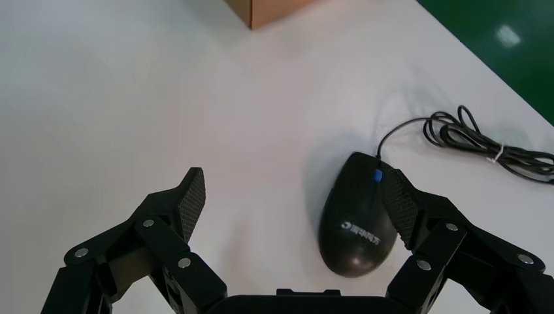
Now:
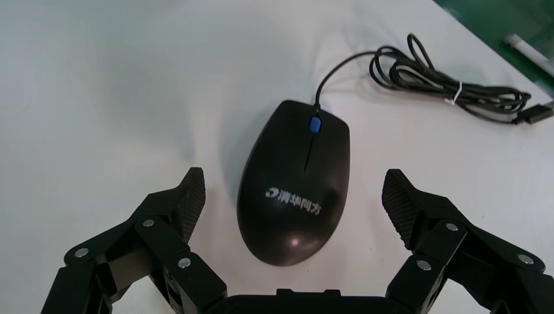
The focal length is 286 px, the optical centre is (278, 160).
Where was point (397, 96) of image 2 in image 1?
[446, 152]
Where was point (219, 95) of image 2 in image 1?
[306, 143]
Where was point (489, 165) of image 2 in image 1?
[523, 219]
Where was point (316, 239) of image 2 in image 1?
[372, 263]
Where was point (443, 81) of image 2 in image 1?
[486, 143]
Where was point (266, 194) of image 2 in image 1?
[342, 226]
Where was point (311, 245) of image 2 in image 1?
[369, 267]
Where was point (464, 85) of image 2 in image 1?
[507, 148]
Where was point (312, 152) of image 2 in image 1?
[376, 197]
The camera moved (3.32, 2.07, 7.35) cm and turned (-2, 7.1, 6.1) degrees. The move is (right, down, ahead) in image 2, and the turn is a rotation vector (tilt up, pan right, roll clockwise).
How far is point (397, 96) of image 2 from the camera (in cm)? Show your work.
Match in image 1: (446, 152)
Lens distortion: small
Without the rotation = (446, 152) rotated by (2, -7.1, -6.1) degrees = (400, 128)
Parallax in y = 128 - 96 = 32 px
Pixels from centre = 128 - 160 = -32 px
Depth = (focal length * move down - pixels from centre * move ahead) / parallax = (286 * 2.07 - (-32) * 7.35) / 32 = (592.02 - (-235.2)) / 32 = 827.22 / 32 = 25.9 cm
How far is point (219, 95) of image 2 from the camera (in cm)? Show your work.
Match in image 1: (306, 143)
Lens distortion: small
Without the rotation = (306, 143) rotated by (2, -7.1, -6.1) degrees = (268, 132)
Parallax in x = 268 - 219 = 49 px
Pixels from centre = 268 - 278 = -10 px
Depth = (focal length * move right - pixels from centre * move ahead) / parallax = (286 * 3.32 - (-10) * 7.35) / 49 = (949.52 - (-73.5)) / 49 = 1023.02 / 49 = 20.9 cm
